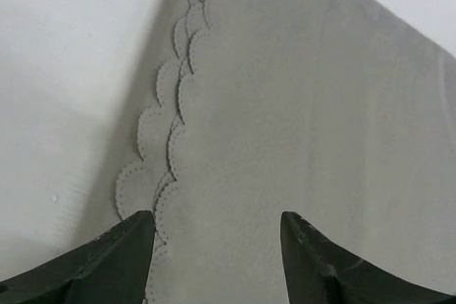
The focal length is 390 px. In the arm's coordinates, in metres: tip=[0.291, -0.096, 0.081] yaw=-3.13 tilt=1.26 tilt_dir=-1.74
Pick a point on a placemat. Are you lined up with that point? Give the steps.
Placemat: at (334, 134)
Where the gripper would land, going straight down: (164, 243)
Gap right in the image ≈ 0.131 m
Gap up in the image ≈ 0.092 m
Image right, in the arm's axes = (cos(yaw), sin(yaw)) = (cos(-3.13), sin(-3.13)) = (-1.000, -0.012)
Image up, in the arm's axes = (-sin(yaw), cos(yaw)) = (0.012, -1.000)
Move = gap right × image right + gap up × image up = 0.131 × (-1.000, -0.012) + 0.092 × (0.012, -1.000) = (-0.130, -0.094) m
Target = tip + move = (0.291, -0.096) + (-0.130, -0.094) = (0.161, -0.190) m
Length of the move = √((-0.130)² + (-0.094)²) = 0.160 m
Lined up (within 0.02 m)? 0.160 ≥ 0.02, so no
